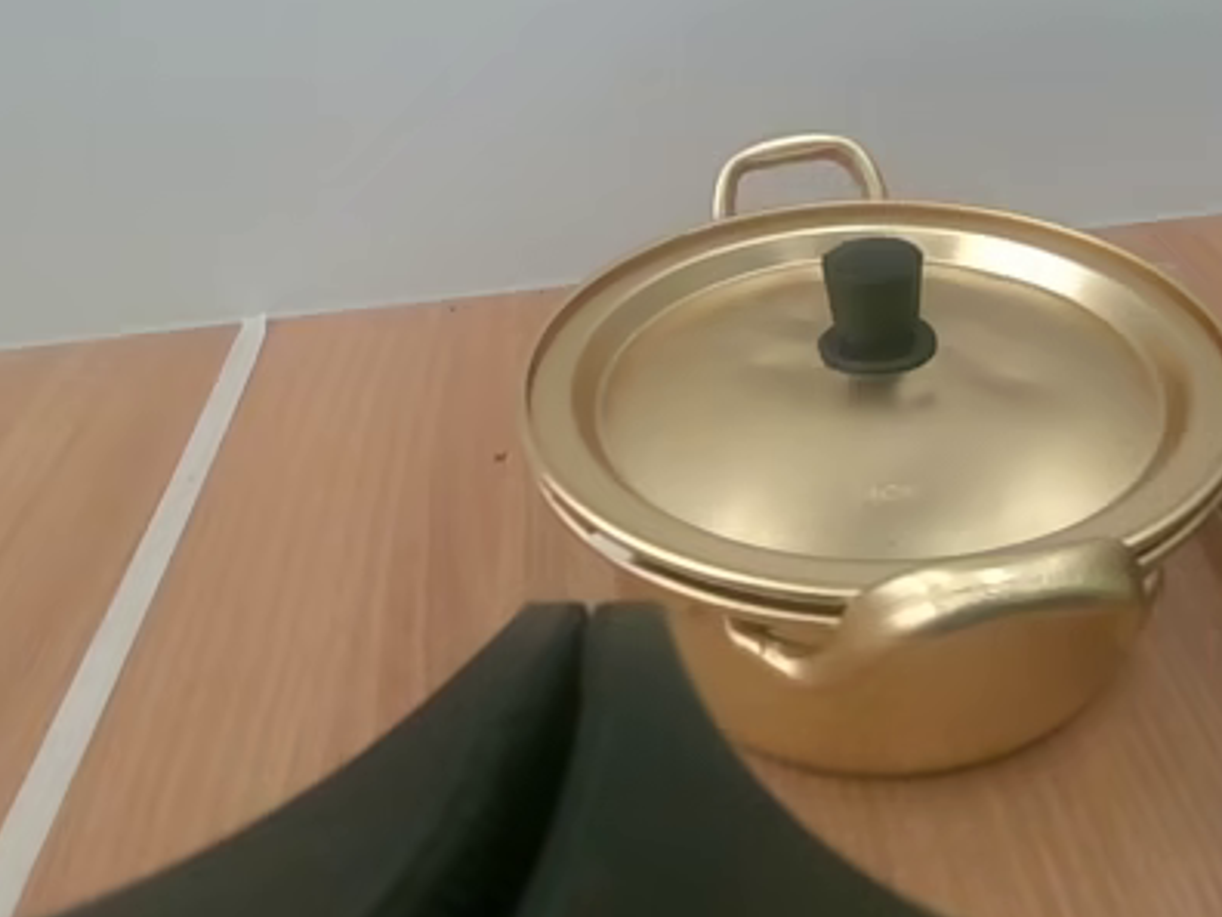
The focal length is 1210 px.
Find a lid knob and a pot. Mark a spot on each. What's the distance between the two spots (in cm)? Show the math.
Lid knob: at (881, 334), depth ≈ 27.5 cm
Pot: at (902, 446), depth ≈ 25.6 cm
Offset in the image plane ≈ 2.4 cm
Depth offset = 27.5 − 25.6 = 1.9 cm
Straight-line distance = √(offset in the image plane² + depth offset²) = √(2.4² + 1.9²) = 3.1 cm
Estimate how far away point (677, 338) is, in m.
0.312
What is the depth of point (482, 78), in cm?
44.6
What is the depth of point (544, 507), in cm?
37.0
